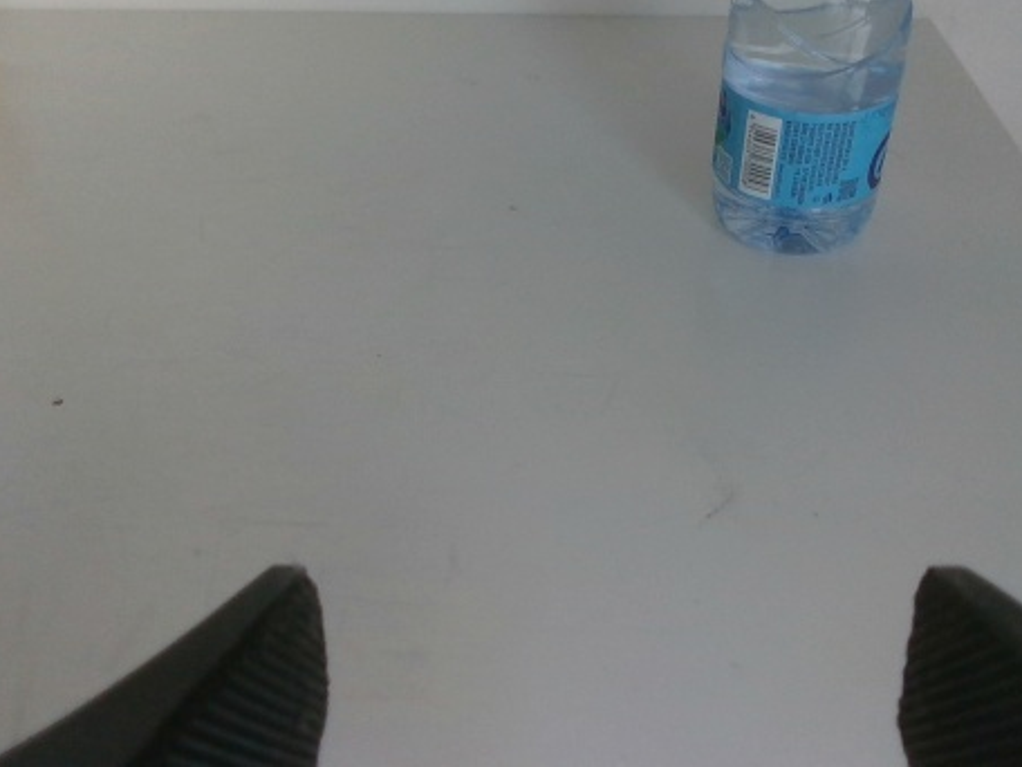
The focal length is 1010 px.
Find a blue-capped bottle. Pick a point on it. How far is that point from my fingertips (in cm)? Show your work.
Where the fingertips would meet: pixel (622, 631), depth ≈ 11.9 cm
Blue-capped bottle: pixel (819, 34), depth ≈ 34.4 cm
Ahead = object depth − fingertip depth = 34.4 − 11.9 = 22.5 cm
Right of the fingertips ≈ 7.9 cm
Down from the fingertips ≈ -14.2 cm
Total distance = √(ahead² + right² + down²) = √(22.5² + 7.9² + (-14.2)²) = 27.8 cm
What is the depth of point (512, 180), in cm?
44.3
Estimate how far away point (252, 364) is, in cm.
34.5
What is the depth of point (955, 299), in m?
0.38
